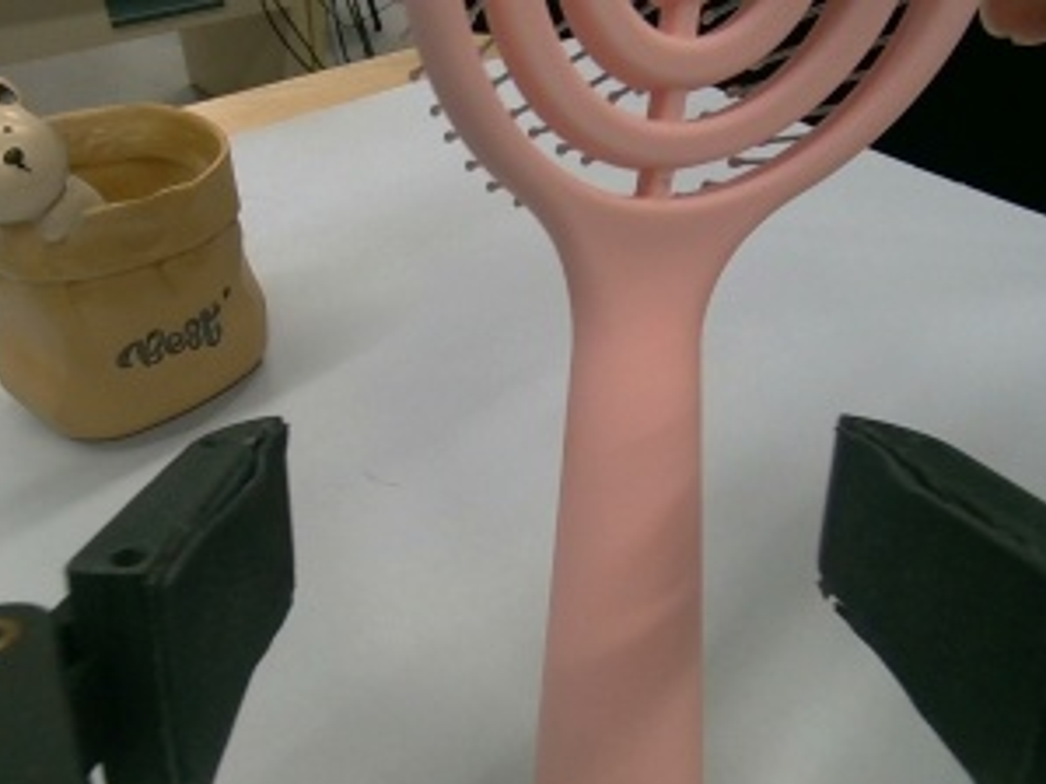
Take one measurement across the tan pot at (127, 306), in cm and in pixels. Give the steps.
Physical span ~ 10.1 cm
Edges: (70, 113), (158, 422)
Span in the image = sqrt((158 - 70)**2 + (422 - 113)**2) = 321 px
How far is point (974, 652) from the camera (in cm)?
7.3
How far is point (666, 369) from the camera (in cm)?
10.8
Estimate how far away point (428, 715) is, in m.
0.183
